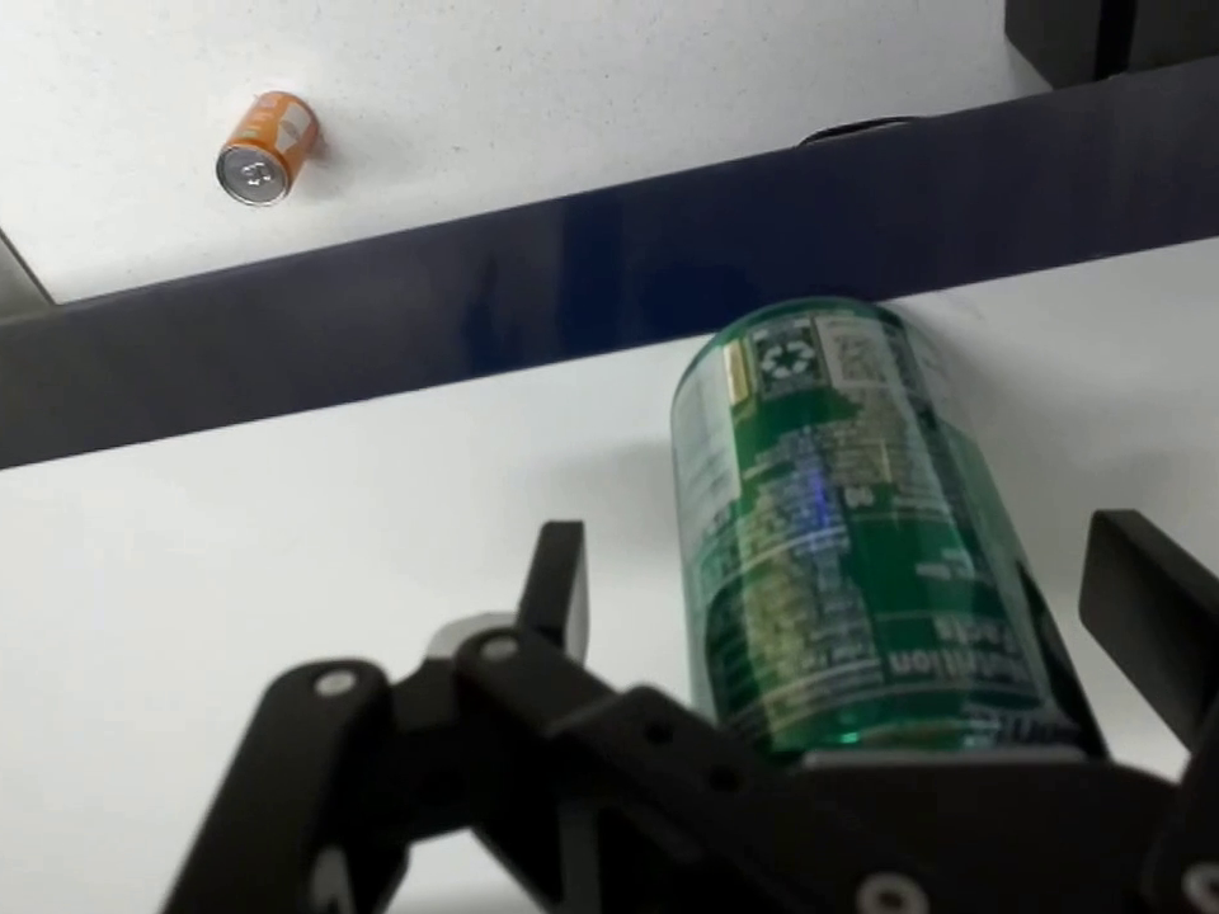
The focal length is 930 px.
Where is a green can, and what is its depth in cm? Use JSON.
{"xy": [856, 533], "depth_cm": 13.5}
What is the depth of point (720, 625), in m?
0.138
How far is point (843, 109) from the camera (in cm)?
80.8
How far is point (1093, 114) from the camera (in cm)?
21.3
